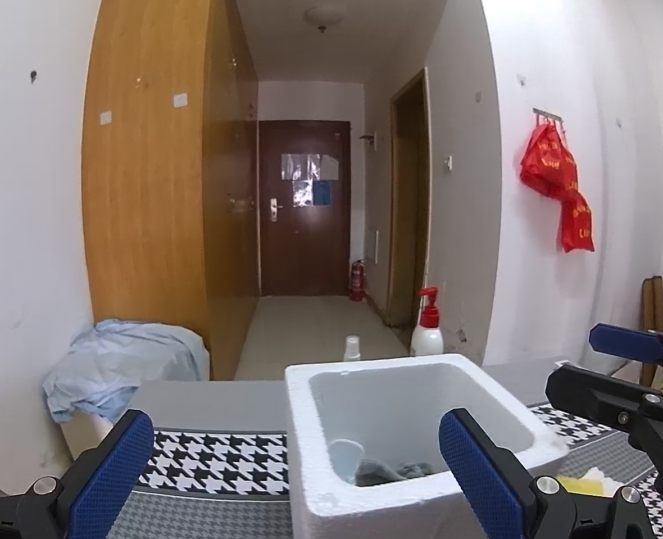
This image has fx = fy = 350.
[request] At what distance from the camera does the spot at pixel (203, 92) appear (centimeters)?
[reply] Approximately 124.5 cm
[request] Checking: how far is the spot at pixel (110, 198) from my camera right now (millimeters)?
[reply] Approximately 1259 mm
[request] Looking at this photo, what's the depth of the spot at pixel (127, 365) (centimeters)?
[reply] Approximately 104.9 cm
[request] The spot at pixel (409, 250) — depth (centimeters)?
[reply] Approximately 288.1 cm
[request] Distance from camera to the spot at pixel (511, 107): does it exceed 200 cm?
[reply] No
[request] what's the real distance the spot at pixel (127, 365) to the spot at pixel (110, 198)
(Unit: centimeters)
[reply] Approximately 73.5 cm
